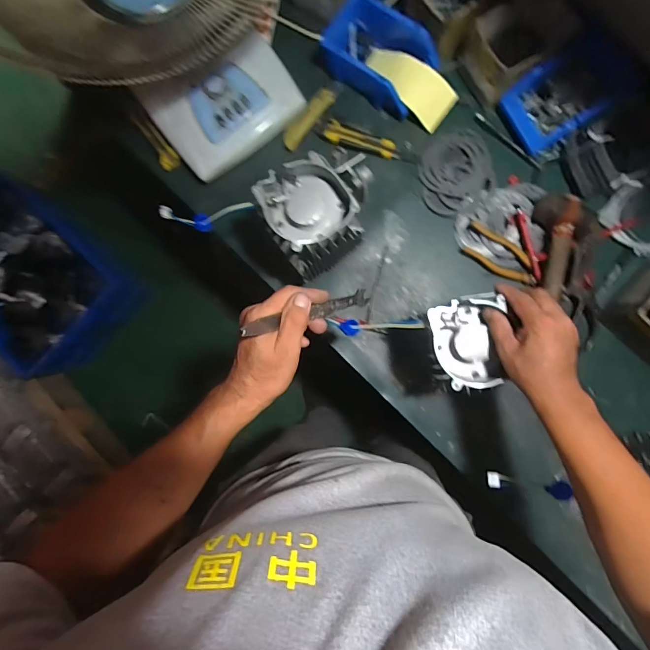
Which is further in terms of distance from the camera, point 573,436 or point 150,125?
point 150,125

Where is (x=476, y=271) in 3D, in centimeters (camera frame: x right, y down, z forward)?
(27.1, -9.6, 68.7)

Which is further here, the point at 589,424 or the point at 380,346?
the point at 380,346

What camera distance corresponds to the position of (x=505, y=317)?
0.483 m

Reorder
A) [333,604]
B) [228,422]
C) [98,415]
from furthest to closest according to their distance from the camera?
1. [98,415]
2. [228,422]
3. [333,604]

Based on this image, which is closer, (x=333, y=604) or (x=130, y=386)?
(x=333, y=604)

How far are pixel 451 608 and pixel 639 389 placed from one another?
2.263ft

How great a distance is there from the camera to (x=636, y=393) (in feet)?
2.205

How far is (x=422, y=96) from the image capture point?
0.695 m

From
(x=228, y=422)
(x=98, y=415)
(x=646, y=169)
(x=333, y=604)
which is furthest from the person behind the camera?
(x=98, y=415)

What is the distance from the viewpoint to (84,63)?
47.2cm

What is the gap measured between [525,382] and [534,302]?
9.7cm

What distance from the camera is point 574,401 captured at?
0.420 meters

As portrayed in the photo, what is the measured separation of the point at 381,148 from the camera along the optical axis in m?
0.694

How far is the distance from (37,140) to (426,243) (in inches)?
54.38

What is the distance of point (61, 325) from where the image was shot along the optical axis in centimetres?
121.3

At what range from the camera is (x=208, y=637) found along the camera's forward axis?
0.568 feet

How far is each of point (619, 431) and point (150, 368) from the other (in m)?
1.411

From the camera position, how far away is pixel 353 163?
0.519m

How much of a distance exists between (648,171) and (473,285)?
1.137ft

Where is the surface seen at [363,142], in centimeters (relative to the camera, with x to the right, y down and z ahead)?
(7.0, -33.2, 69.6)

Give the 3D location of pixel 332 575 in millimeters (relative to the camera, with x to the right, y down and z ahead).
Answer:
(4, 139, 212)

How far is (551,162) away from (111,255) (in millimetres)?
1312
